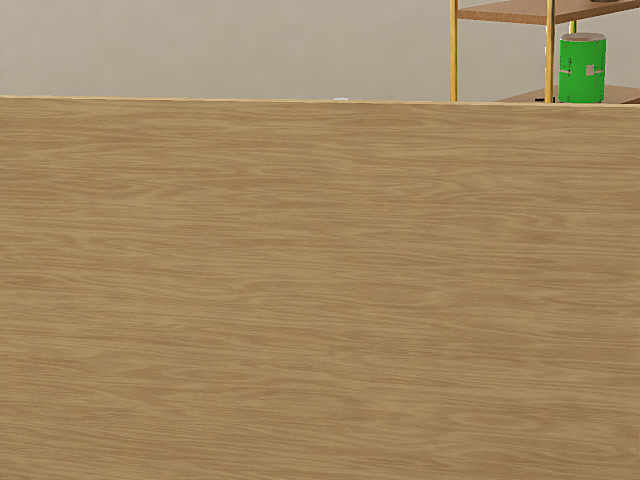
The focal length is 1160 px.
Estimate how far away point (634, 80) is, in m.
4.727
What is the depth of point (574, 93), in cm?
188.4
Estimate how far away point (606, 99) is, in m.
1.935
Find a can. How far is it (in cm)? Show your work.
Location: (582, 68)
Endpoints: (559, 67), (604, 68)
Apparent size = √((604 - 559)² + (68 - 67)²) = 45 px
Real size ≈ 7.1 cm
Depth = focal length · real size / apparent size = 1160 · 7.1 / 45 = 183.0 cm
